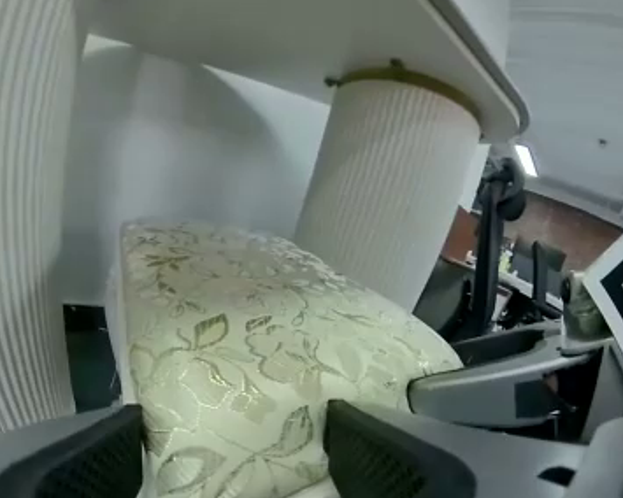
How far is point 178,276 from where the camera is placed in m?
0.12

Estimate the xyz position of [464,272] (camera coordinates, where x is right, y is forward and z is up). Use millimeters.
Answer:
(706, 1202, -97)

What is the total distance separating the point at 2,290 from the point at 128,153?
472 mm

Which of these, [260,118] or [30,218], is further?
[260,118]

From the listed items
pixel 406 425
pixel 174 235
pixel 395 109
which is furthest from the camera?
pixel 395 109

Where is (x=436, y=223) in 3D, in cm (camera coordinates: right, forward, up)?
(20.7, 44.3, 4.3)

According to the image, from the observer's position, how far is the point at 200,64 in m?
0.51

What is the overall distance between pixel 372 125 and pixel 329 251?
0.21 m

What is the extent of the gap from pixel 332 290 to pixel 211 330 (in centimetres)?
8.5

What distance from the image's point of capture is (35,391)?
16.6 cm

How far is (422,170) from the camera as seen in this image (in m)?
0.41

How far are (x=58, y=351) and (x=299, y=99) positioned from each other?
2.637 feet

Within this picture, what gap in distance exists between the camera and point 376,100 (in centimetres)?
40.3

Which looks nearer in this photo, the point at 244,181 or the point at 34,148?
the point at 34,148

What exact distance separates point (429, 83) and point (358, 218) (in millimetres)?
234

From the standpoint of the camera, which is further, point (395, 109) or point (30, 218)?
point (395, 109)

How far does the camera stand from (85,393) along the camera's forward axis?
377 mm

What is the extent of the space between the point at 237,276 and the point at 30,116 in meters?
0.22

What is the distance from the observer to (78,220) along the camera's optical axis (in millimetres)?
453

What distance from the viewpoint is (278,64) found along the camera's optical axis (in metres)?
0.47

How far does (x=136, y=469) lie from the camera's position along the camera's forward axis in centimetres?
5.4

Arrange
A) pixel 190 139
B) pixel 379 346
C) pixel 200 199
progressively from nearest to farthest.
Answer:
pixel 379 346
pixel 190 139
pixel 200 199

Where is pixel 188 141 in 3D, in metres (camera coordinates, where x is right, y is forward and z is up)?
(-0.280, 0.568, 0.267)
